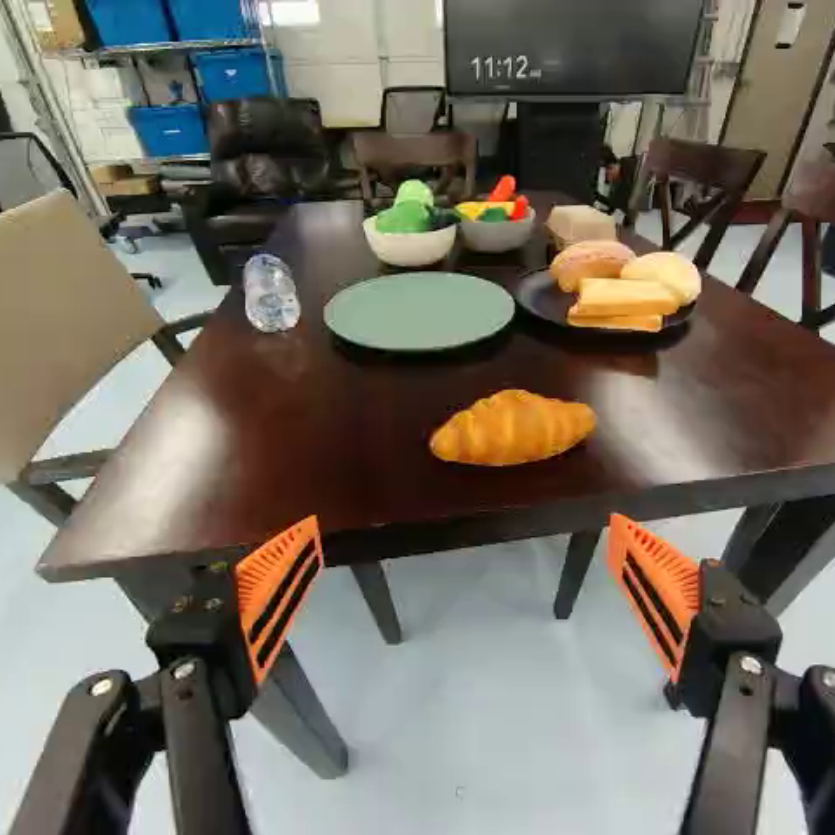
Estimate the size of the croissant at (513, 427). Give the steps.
Actual size ~ 13.0 cm
Opposite edges: (439, 427), (592, 427)
Size in the image = 592 - 439 = 153 px
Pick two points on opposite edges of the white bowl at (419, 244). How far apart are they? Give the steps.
Actual size ~ 14.3 cm
Opposite edges: (368, 240), (451, 247)
Size in the image = sqrt((451 - 368)**2 + (247 - 240)**2) = 83 px
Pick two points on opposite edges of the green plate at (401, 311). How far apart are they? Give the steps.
Actual size ~ 25.2 cm
Opposite edges: (324, 311), (514, 311)
Size in the image = 514 - 324 = 190 px
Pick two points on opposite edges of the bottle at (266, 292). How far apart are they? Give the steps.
Actual size ~ 5.8 cm
Opposite edges: (246, 294), (294, 290)
Size in the image = sqrt((294 - 246)**2 + (294 - 290)**2) = 48 px
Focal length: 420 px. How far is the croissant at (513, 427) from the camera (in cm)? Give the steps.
Distance from the camera = focal length * actual size / size in the image = 420 * 13.0 / 153 = 35.7 cm
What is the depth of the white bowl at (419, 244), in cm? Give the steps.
Distance from the camera = focal length * actual size / size in the image = 420 * 14.3 / 83 = 72.4 cm
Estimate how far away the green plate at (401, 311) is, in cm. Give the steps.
Distance from the camera = focal length * actual size / size in the image = 420 * 25.2 / 190 = 55.7 cm
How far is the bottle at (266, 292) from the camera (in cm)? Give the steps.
Distance from the camera = focal length * actual size / size in the image = 420 * 5.8 / 48 = 50.8 cm
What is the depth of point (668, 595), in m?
0.13
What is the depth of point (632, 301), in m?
0.50
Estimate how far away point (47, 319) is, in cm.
63.8
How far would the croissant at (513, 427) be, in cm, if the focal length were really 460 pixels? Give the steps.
Distance from the camera = focal length * actual size / size in the image = 460 * 13.0 / 153 = 39.1 cm
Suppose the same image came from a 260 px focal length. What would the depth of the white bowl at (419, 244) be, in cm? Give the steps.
Distance from the camera = focal length * actual size / size in the image = 260 * 14.3 / 83 = 44.8 cm
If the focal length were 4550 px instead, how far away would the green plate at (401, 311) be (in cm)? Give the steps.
Distance from the camera = focal length * actual size / size in the image = 4550 * 25.2 / 190 = 603.5 cm
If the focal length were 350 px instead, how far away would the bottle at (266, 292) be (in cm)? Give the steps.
Distance from the camera = focal length * actual size / size in the image = 350 * 5.8 / 48 = 42.3 cm
